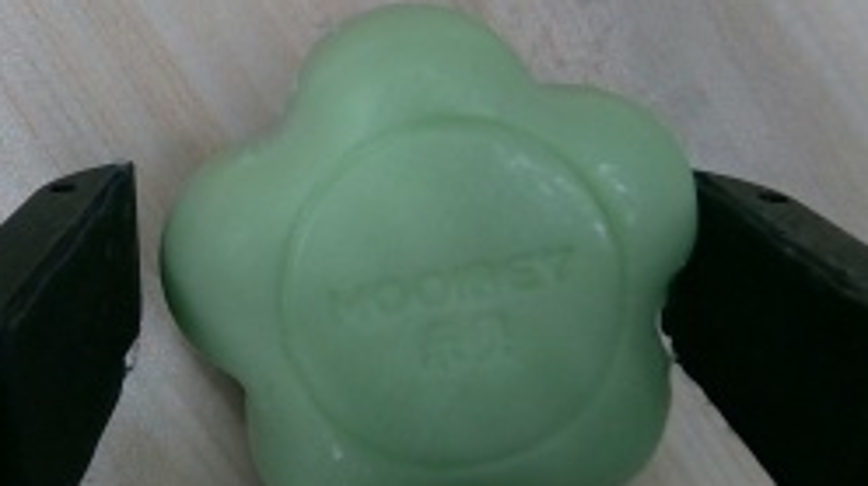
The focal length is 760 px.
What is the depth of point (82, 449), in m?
0.08
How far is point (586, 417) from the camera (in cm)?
8.5
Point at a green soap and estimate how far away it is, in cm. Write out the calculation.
Location: (428, 246)
Edge pixels: (267, 485), (621, 103)
Apparent size = √((621 − 267)² + (485 − 103)²) = 521 px
Actual size ≈ 6.0 cm
Depth = focal length × actual size ÷ apparent size = 760 × 6.0 ÷ 521 = 8.8 cm
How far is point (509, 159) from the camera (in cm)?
8.3
